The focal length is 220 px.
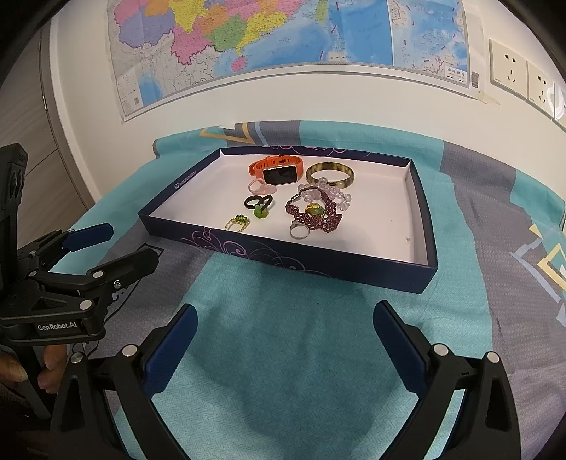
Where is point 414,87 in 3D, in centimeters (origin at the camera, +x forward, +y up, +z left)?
(22.8, 24.9, -20.5)

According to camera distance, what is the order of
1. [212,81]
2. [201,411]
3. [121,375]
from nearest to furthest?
[121,375]
[201,411]
[212,81]

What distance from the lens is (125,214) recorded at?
28.5cm

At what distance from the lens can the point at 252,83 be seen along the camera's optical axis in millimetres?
327

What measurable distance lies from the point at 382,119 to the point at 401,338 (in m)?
0.350

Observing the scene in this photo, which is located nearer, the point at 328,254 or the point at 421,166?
the point at 328,254

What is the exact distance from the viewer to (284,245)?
6.04 inches

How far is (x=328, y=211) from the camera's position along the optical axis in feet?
0.679

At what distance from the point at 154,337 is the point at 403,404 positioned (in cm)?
13.7

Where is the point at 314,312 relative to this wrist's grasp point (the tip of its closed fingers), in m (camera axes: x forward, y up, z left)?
(0.015, -0.010, -0.020)

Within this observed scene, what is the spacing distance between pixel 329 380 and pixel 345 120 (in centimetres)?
37.2

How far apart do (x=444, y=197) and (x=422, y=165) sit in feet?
0.360

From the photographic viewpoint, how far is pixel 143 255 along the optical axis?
4.72 inches

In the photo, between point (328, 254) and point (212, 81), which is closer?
point (328, 254)

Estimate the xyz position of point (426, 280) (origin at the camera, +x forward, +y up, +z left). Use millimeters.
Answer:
(126, -25, -99)

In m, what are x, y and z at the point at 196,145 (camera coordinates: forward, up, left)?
(0.449, 0.238, 0.210)

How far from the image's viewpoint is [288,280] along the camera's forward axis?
0.546ft

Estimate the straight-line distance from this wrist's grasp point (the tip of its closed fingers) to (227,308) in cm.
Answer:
5.2

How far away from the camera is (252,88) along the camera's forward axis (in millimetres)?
336

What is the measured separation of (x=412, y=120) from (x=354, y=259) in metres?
0.301

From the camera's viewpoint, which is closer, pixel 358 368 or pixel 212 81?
pixel 358 368

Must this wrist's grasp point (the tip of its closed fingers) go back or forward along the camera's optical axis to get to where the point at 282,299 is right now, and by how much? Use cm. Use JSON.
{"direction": "forward", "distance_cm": 2.6}

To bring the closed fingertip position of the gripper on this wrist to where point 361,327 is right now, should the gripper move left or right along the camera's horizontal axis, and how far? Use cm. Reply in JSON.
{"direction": "right", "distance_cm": 5.0}

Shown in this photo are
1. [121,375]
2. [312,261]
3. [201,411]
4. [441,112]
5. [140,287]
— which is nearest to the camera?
[121,375]

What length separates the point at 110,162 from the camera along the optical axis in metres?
0.700

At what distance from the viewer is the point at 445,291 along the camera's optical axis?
13.5 cm

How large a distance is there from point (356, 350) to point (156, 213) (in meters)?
0.257
